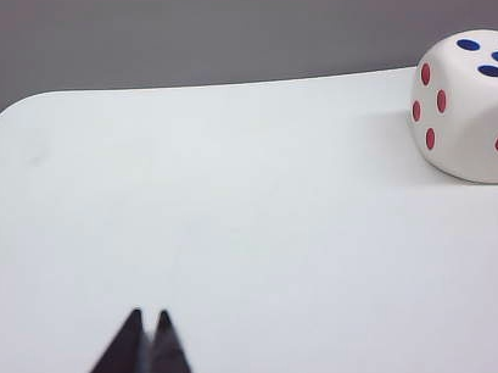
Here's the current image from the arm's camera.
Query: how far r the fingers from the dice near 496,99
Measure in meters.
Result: 0.328 m
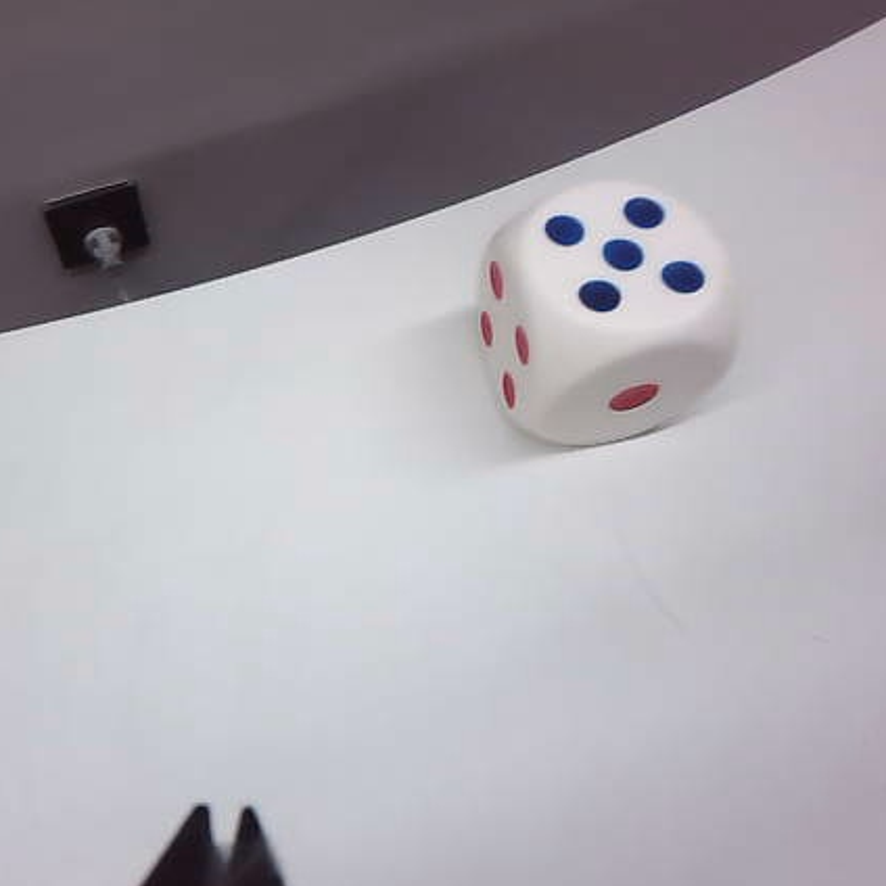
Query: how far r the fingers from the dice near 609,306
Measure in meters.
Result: 0.307 m
